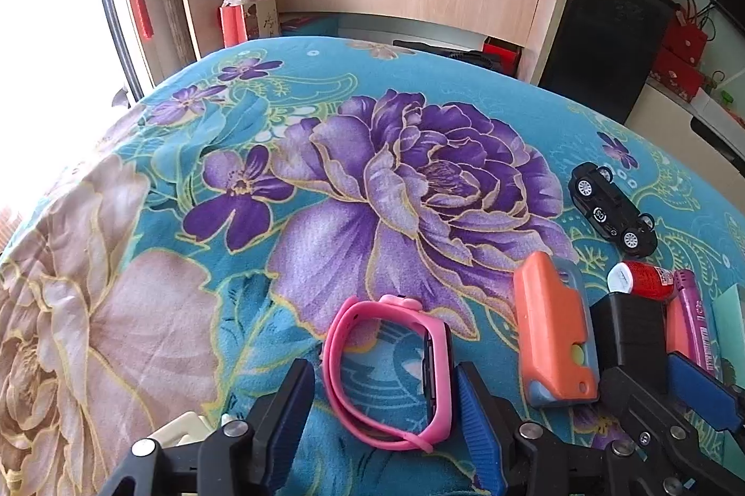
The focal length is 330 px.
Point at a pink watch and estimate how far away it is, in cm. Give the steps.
Location: (393, 308)
Opposite edges: (323, 371), (451, 374)
Apparent span = sqrt((451 - 323)**2 + (374 - 371)**2) = 128 px
Real span ~ 4.9 cm
Depth = focal length * real span / apparent span = 330 * 4.9 / 128 = 12.6 cm
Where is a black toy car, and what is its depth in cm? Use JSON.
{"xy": [596, 198], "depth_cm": 16.5}
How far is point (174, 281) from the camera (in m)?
0.143
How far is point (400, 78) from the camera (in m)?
0.253
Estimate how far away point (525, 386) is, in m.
0.123
